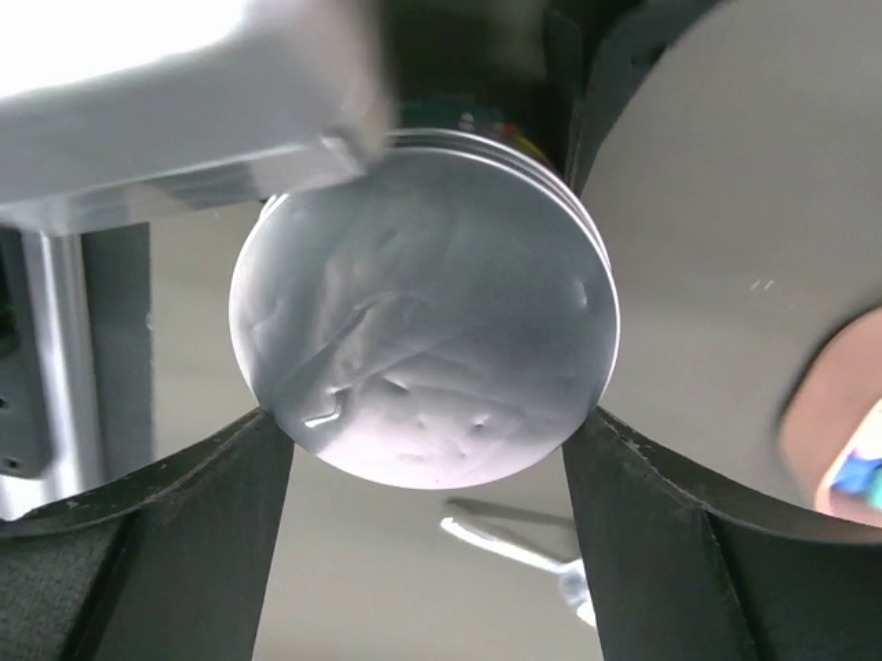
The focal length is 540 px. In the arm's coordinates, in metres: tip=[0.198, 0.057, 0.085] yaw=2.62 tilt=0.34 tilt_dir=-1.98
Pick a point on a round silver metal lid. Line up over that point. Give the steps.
Round silver metal lid: pixel (423, 306)
Spot straight below the gripper: (427, 408)
Offset right in the image ≈ 0.001 m
Offset up in the image ≈ 0.043 m
Image right, in the arm's axes = (cos(yaw), sin(yaw)) = (cos(2.62), sin(2.62)) = (-0.867, 0.498)
Image up, in the arm's axes = (-sin(yaw), cos(yaw)) = (-0.498, -0.867)
Move = offset right · image right + offset up · image up = 0.001 · (-0.867, 0.498) + 0.043 · (-0.498, -0.867) = (-0.022, -0.037) m
New position = tip + move = (0.198, 0.057) + (-0.022, -0.037) = (0.176, 0.020) m
Length of the move = √((-0.022)² + (-0.037)²) = 0.043 m
Lined up before the move (within 0.02 m)? 0.043 ≥ 0.02, so no
